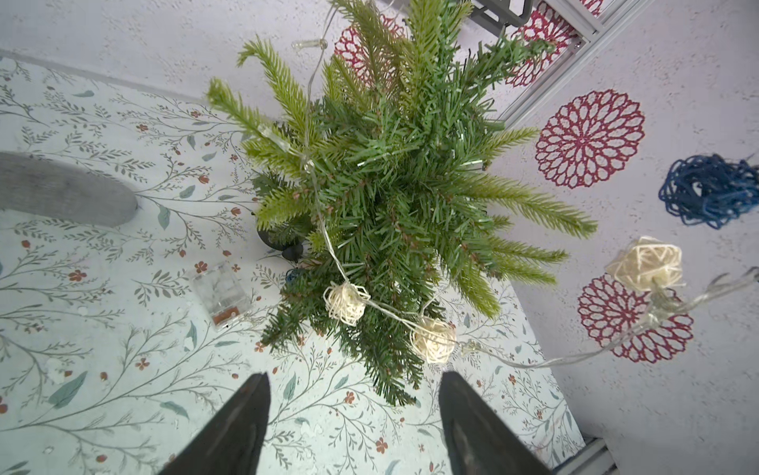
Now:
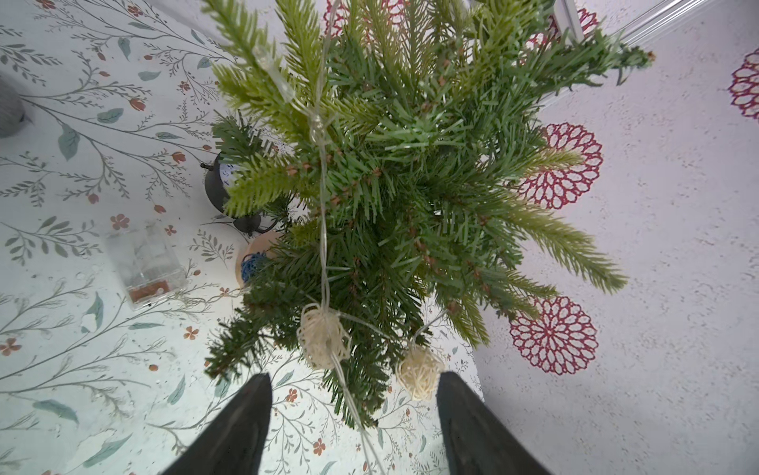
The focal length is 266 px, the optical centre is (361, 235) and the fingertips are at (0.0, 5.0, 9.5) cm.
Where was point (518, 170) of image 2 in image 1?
[481, 154]
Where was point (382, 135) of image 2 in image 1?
[354, 156]
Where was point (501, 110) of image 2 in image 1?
[445, 114]
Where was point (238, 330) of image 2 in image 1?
[282, 316]
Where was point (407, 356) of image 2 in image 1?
[418, 325]
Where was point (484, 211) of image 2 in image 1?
[447, 192]
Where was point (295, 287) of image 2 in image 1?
[322, 284]
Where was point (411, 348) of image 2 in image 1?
[421, 319]
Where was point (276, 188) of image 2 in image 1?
[292, 210]
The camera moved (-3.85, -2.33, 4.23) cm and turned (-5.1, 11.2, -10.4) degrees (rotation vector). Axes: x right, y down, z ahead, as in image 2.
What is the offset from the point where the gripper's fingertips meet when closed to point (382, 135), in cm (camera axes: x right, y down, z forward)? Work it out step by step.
Match in image 1: (354, 156)
Lens distortion: small
With the camera's turn undone = (354, 156) rotated by (5.1, -11.2, 10.4) degrees = (318, 123)
Shift in x = 318 − 382 = -64 px
Pixels from centre = 318 − 361 = -43 px
Depth = (focal length × move right − pixels from centre × move ahead) / shift = (266 × (-3.85) − (-43) × 4.23) / (-64) = (-1024.1 − (-181.89)) / (-64) = -842.21 / (-64) = 13.2 cm
Right of the camera ≈ 1.1 cm
Down from the camera ≈ -4.6 cm
Offset = (right, down, depth) − fingertips = (1.1, -4.6, 13.2) − (0.0, 5.0, 9.5) = (1.1, -9.6, 3.7) cm
If I closed now, would that point be between the fingertips? no
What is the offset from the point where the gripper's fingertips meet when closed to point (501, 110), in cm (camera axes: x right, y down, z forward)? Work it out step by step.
Match in image 1: (445, 114)
Lens distortion: small
With the camera's turn undone = (445, 114) rotated by (5.1, -11.2, 10.4) degrees = (415, 104)
Shift in x = 415 − 501 = -86 px
Pixels from centre = 415 − 361 = 54 px
Depth = (focal length × move right − pixels from centre × move ahead) / shift = (266 × (-3.85) − 54 × 4.23) / (-86) = (-1024.1 − 228.42) / (-86) = -1252.52 / (-86) = 14.6 cm
Right of the camera ≈ 7.8 cm
Down from the camera ≈ -6.4 cm
Offset = (right, down, depth) − fingertips = (7.8, -6.4, 14.6) − (0.0, 5.0, 9.5) = (7.8, -11.4, 5.1) cm
If I closed now, would that point be between the fingertips? no
